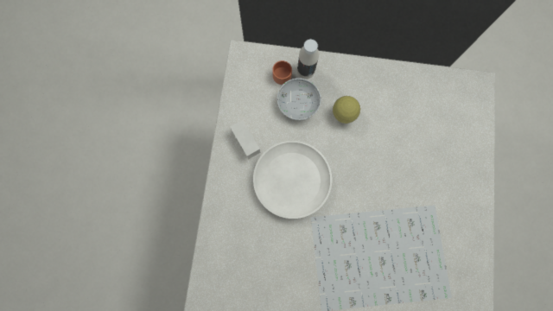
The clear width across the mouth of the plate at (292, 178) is 17.7 centimetres.
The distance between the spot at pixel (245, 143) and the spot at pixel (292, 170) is 13.0 centimetres.
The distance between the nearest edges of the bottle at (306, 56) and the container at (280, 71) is 1.6 centimetres.
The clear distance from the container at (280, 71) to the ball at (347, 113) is 12.8 centimetres.
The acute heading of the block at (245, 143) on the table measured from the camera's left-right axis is 60 degrees.
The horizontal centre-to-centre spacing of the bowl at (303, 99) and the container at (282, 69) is 8.3 centimetres.
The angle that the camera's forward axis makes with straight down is 13 degrees.
